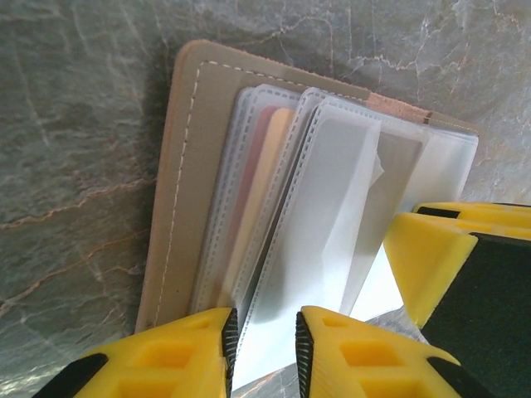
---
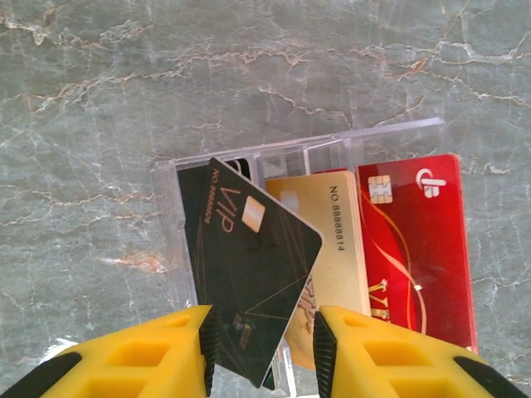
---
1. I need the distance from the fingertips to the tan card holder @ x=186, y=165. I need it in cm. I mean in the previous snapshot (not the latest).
5.1 cm
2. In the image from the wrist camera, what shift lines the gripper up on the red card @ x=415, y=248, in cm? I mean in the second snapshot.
right 5.7 cm; up 0.2 cm
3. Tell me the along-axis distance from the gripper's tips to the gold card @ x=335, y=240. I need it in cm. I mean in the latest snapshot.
3.6 cm
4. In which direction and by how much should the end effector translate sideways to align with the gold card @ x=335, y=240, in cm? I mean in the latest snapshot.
right 2.6 cm
